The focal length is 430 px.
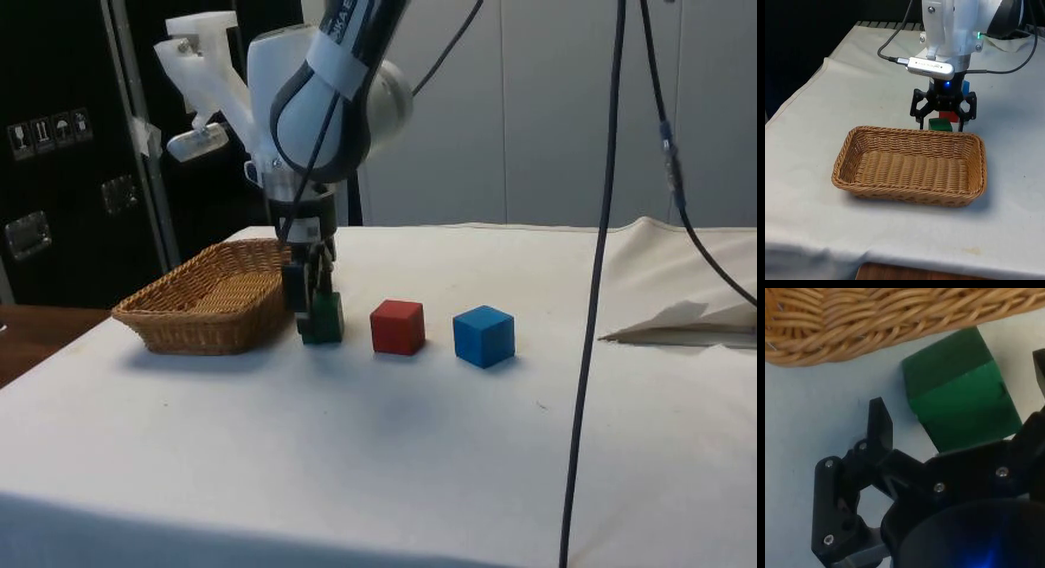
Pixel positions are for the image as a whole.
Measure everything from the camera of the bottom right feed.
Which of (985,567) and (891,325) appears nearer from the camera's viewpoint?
(985,567)

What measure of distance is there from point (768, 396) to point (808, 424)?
0.103 ft

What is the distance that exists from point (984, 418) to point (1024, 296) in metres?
0.070

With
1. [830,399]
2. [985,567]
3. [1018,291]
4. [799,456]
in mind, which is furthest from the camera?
[799,456]

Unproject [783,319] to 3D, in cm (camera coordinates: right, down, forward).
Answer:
(-5.3, -4.7, 19.1)

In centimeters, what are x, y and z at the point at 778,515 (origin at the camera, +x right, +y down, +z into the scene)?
(-9.8, 6.8, 33.5)

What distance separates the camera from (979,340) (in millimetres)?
234

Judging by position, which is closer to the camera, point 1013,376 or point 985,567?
point 985,567

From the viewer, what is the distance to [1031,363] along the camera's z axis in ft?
0.898

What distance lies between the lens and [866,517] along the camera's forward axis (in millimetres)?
343

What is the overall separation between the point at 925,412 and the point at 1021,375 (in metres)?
0.084

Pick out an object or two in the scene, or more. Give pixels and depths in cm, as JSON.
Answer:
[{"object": "wicker basket", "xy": [847, 327], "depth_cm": 18.5}, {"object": "green block", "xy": [961, 399], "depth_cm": 22.5}]

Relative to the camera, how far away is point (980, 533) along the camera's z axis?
11.1 cm

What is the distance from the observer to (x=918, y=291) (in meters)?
0.189

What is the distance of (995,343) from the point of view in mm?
263

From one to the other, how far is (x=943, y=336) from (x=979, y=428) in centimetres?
6.0

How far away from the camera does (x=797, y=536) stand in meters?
0.352

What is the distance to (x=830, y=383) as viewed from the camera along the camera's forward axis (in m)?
0.271
